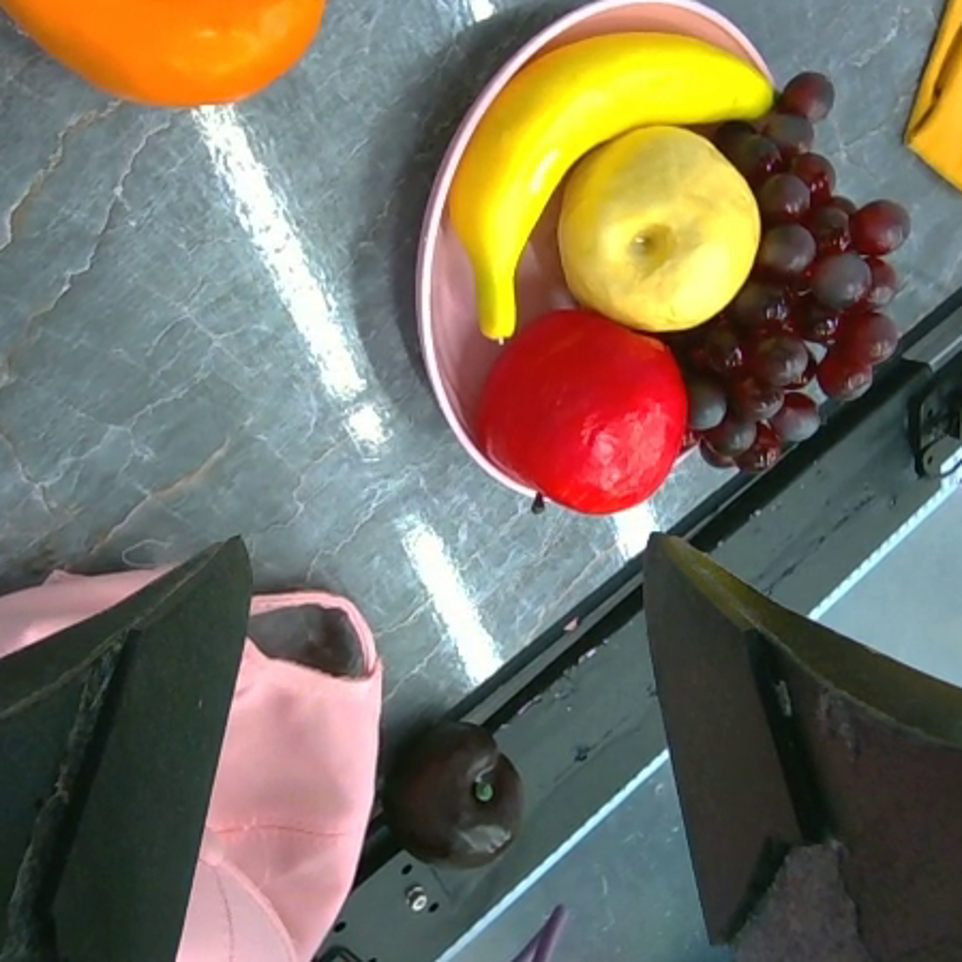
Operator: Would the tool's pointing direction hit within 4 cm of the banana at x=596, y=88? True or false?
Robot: false
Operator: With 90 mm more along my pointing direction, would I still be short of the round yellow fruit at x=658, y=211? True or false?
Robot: true
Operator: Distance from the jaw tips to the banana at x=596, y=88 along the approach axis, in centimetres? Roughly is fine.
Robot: 19 cm forward.
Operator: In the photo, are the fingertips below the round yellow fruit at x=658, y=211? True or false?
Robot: True.
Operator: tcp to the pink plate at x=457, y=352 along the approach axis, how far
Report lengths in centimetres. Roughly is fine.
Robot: About 15 cm.
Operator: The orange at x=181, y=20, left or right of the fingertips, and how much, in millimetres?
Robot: 61 mm to the left to line up with the orange at x=181, y=20.
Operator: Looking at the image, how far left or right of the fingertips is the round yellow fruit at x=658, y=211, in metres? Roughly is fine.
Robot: About 0.07 m to the right, I think.
